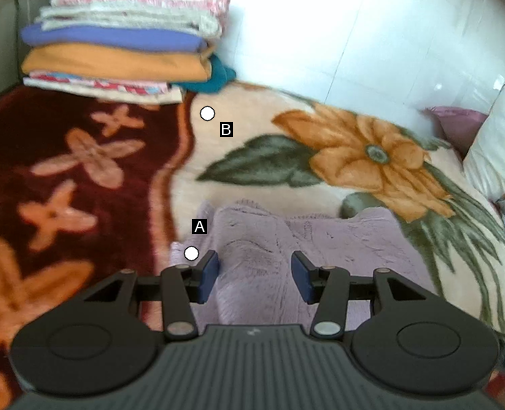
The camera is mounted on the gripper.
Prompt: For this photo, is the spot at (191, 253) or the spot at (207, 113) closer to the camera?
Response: the spot at (191, 253)

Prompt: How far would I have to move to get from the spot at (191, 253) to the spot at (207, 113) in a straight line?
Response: approximately 34.7 cm

